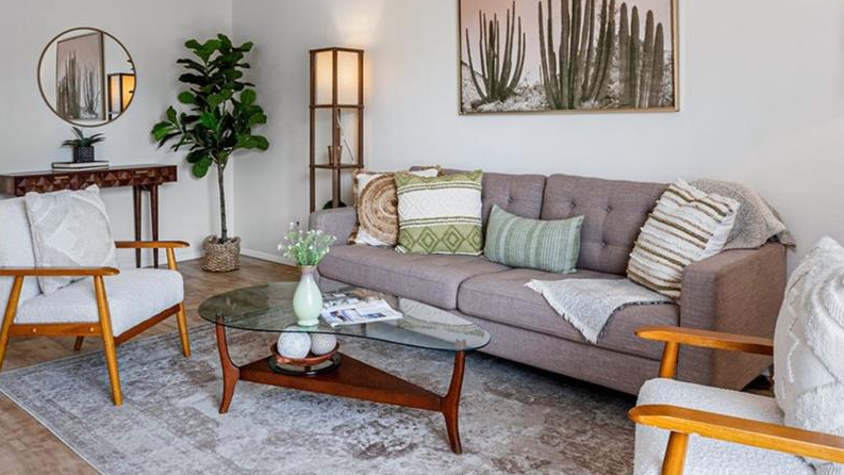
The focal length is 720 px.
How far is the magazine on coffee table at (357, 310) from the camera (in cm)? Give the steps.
Endpoints: (321, 318), (400, 311)
Physical size ≈ 32.6 cm
Size in pixels = √((400 - 321)² + (318 - 311)²) = 79 px
Depth = focal length × physical size / size in pixels = 720 × 32.6 / 79 = 297.1 cm
